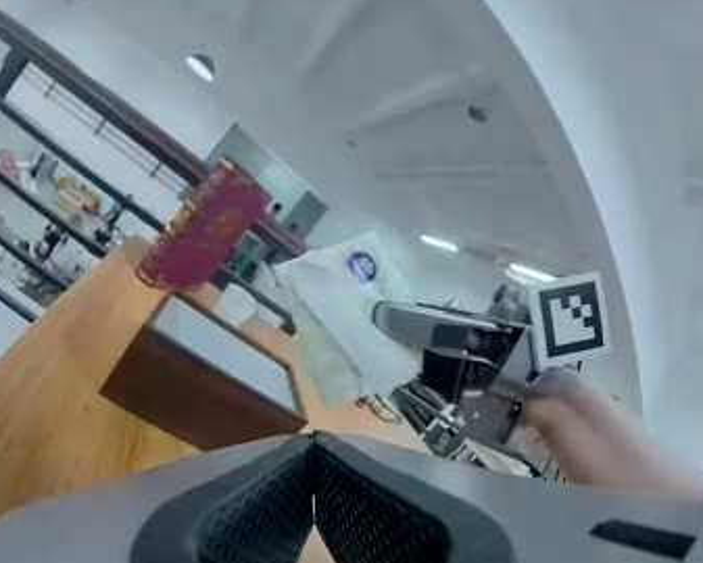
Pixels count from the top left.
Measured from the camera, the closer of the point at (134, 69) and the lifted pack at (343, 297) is the lifted pack at (343, 297).
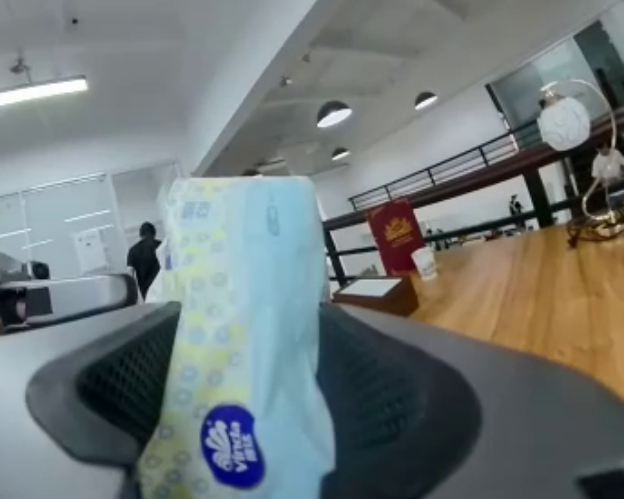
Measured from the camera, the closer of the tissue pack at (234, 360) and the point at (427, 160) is the tissue pack at (234, 360).
